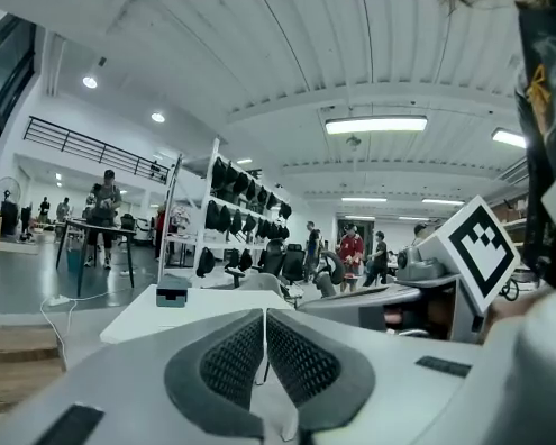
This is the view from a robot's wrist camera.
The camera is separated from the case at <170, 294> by 0.68 metres.
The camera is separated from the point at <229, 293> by 0.97 metres.
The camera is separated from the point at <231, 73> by 1.53 metres.
